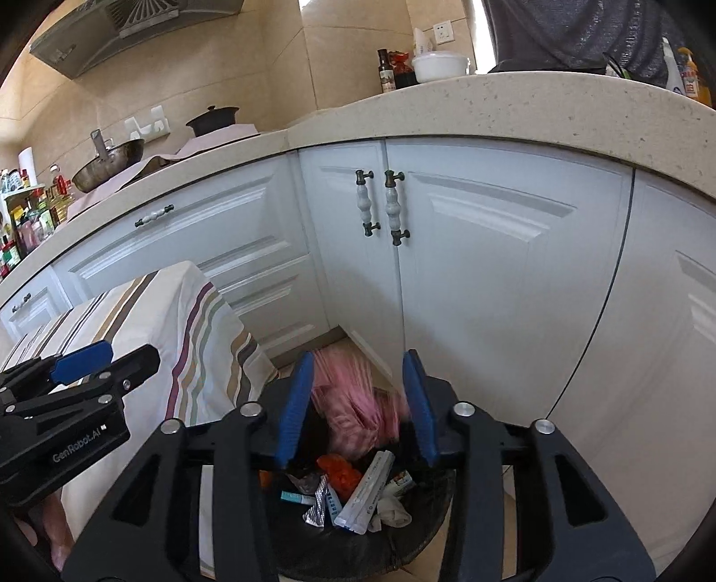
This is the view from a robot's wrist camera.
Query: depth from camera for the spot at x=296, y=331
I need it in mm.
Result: I'd say 940 mm.
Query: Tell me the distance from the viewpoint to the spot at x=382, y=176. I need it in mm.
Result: About 409 mm from the camera.
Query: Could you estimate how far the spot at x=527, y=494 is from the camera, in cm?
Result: Depth: 4.9 cm.
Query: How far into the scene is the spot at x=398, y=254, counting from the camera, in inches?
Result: I'd say 18.8 in.
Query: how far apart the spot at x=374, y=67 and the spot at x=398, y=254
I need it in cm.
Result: I get 73.3 cm.
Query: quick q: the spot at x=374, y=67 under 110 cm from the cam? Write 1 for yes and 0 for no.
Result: 1
